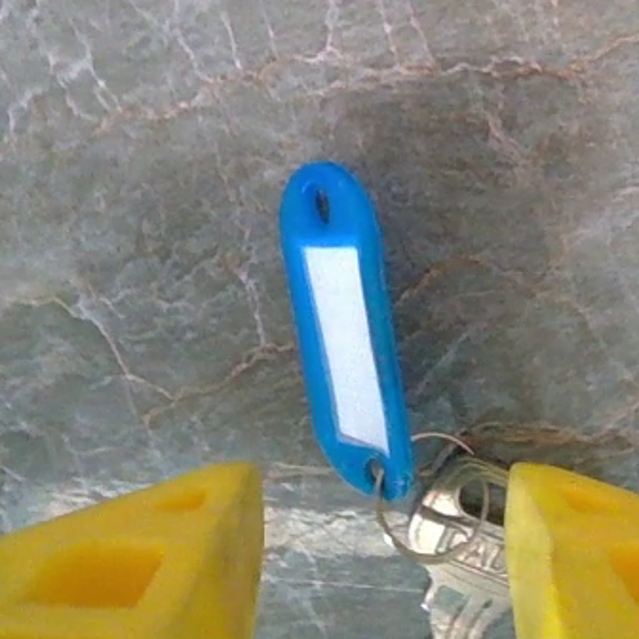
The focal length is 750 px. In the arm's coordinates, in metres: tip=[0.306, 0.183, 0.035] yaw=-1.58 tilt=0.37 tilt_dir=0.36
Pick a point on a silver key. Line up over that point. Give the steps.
Silver key: at (466, 596)
Spot straight below the gripper: (399, 453)
Error right in the picture ≈ 0.010 m
Error up in the picture ≈ -0.026 m
Picture right, in the arm's axes = (cos(yaw), sin(yaw)) = (cos(-1.58), sin(-1.58)) = (-0.009, -1.000)
Picture up, in the arm's axes = (-sin(yaw), cos(yaw)) = (1.000, -0.009)
Move = error right * picture right + error up * picture up = 0.010 * (-0.009, -1.000) + (-0.026) * (1.000, -0.009) = (-0.026, -0.010) m
Goal = tip + move = (0.306, 0.183) + (-0.026, -0.010) = (0.280, 0.173) m
Distance to move = sqrt((-0.026)^2 + (-0.010)^2) = 0.028 m
Lined up to begin with (within 0.02 m)? 0.028 >= 0.02, so no
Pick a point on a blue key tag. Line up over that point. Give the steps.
Blue key tag: at (328, 219)
Spot straight below the gripper: (399, 453)
Error right in the picture ≈ -0.007 m
Error up in the picture ≈ 0.034 m
Picture right, in the arm's axes = (cos(yaw), sin(yaw)) = (cos(-1.58), sin(-1.58)) = (-0.009, -1.000)
Picture up, in the arm's axes = (-sin(yaw), cos(yaw)) = (1.000, -0.009)
Move = error right * picture right + error up * picture up = -0.007 * (-0.009, -1.000) + 0.034 * (1.000, -0.009) = (0.034, 0.007) m
Goal = tip + move = (0.306, 0.183) + (0.034, 0.007) = (0.340, 0.190) m
Distance to move = sqrt(0.034^2 + 0.007^2) = 0.035 m
Lined up to begin with (within 0.02 m)? 0.035 >= 0.02, so no
